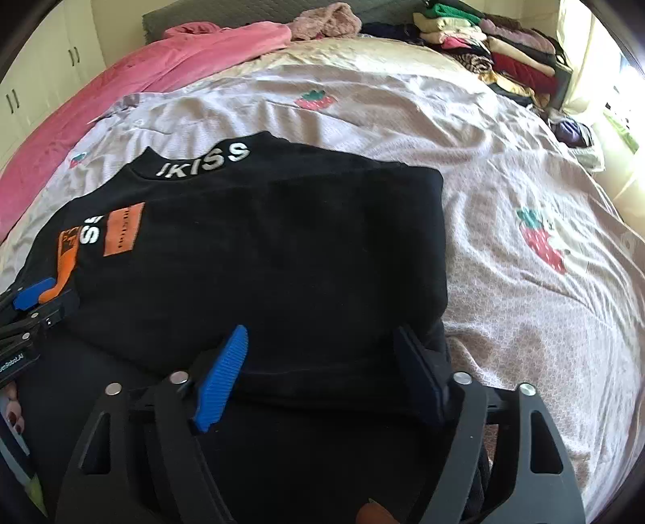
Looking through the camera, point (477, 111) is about 27.3 cm away.
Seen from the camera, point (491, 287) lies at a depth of 12.9 cm.
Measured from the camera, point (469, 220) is 16.0 cm away.
